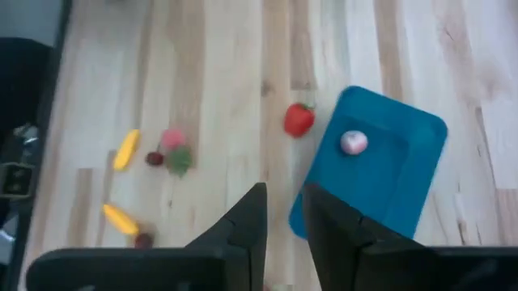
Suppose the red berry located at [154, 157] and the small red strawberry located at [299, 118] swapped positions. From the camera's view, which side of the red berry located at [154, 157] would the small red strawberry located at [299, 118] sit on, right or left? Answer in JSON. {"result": "left"}
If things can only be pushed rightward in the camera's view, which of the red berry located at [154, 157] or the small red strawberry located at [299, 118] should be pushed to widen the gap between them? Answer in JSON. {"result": "the small red strawberry"}
